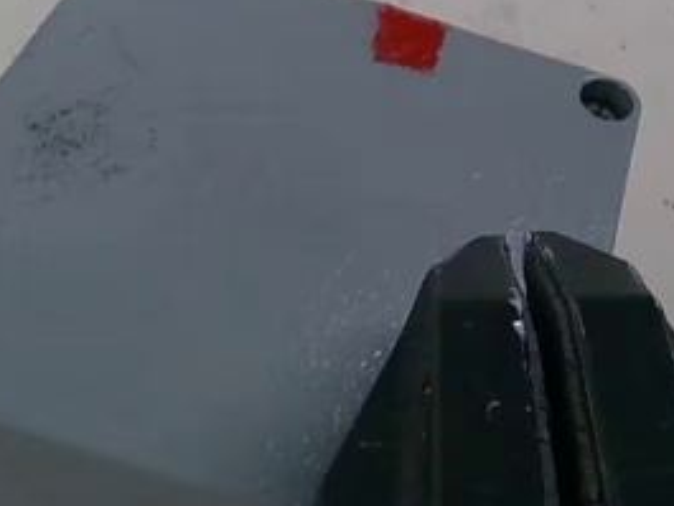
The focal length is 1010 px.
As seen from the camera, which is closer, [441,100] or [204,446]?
[204,446]

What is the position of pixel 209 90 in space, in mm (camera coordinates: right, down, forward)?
(-16, -20, 125)

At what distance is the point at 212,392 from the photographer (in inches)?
4.07

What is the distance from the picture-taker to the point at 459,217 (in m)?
0.118

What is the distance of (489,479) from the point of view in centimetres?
6.3

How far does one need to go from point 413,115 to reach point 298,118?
1.4cm

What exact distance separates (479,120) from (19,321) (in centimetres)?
5.9

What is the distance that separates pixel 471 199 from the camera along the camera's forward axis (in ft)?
0.393

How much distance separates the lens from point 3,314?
106 millimetres

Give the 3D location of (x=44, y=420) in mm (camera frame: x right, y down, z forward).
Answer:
(-28, 16, 100)

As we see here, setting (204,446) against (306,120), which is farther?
(306,120)

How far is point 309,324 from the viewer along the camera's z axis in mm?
109

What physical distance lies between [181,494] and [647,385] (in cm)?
5.0

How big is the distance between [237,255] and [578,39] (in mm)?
131

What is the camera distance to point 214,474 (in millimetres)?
99

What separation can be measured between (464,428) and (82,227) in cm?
6.0

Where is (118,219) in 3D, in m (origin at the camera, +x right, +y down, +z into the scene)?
(-0.024, -0.004, 0.113)

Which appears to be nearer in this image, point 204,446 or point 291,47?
point 204,446

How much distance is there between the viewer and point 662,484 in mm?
62

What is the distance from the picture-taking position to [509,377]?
0.071 meters

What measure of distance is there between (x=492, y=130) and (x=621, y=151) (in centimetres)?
1.7
